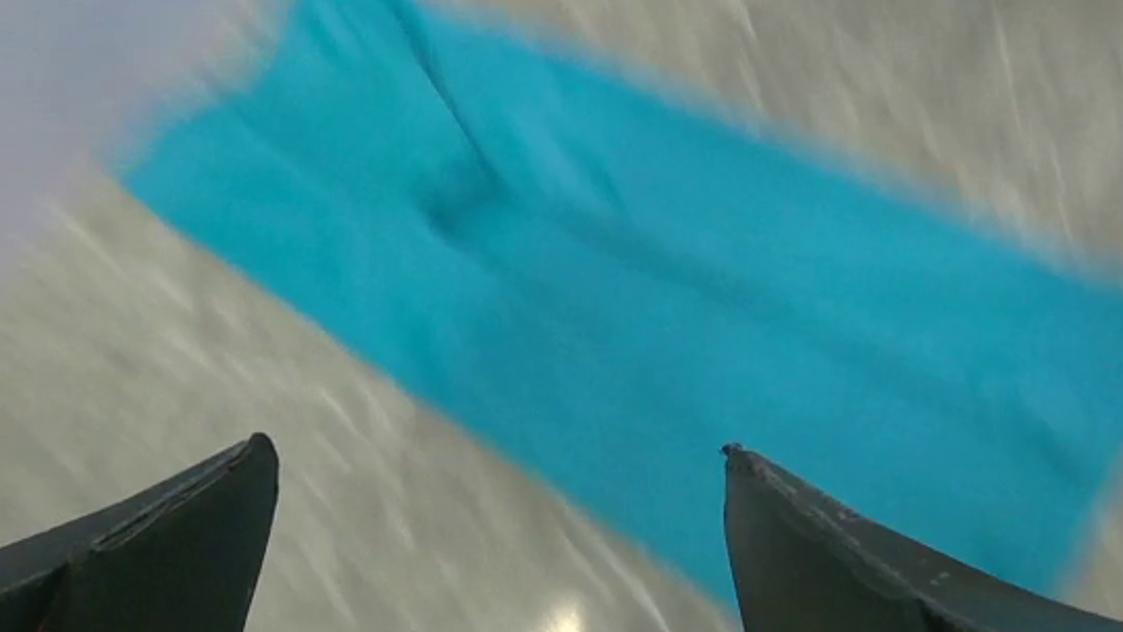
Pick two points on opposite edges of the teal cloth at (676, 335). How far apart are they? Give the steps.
Actual size ≈ 60.1 cm
Opposite edges: (170, 125), (1090, 508)
Size in pixels = sqrt((1090 - 170)^2 + (508 - 125)^2) = 997 px
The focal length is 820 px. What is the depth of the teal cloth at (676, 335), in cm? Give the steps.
Distance = focal length * actual size / size in pixels = 820 * 60.1 / 997 = 49.4 cm
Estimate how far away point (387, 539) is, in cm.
45.3
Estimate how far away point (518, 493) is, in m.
0.45
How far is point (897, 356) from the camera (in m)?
0.44
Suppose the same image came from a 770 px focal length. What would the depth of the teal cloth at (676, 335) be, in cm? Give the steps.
Distance = focal length * actual size / size in pixels = 770 * 60.1 / 997 = 46.4 cm
